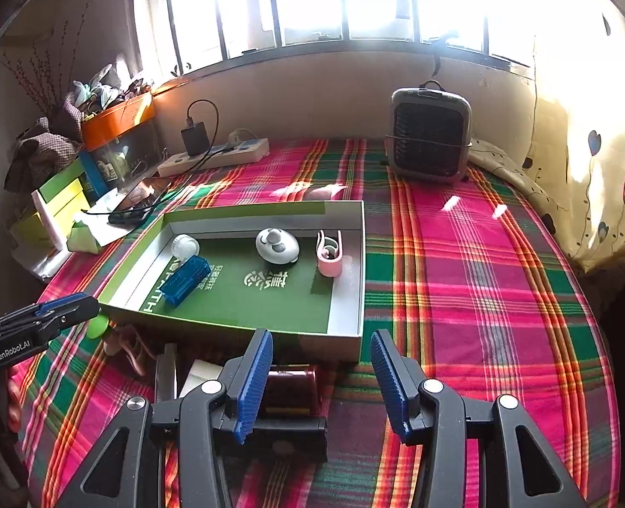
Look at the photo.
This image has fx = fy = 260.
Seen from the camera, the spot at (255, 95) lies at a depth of twenty inches.
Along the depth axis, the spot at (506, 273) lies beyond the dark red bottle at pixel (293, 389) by three inches.
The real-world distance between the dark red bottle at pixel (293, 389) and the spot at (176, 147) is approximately twenty-nine inches.
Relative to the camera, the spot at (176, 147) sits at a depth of twenty-five inches.
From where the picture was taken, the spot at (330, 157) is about eighteen inches away.
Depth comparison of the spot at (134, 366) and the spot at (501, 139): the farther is the spot at (501, 139).
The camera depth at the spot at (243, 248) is eleven inches.
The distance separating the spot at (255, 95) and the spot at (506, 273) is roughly twenty-two inches.
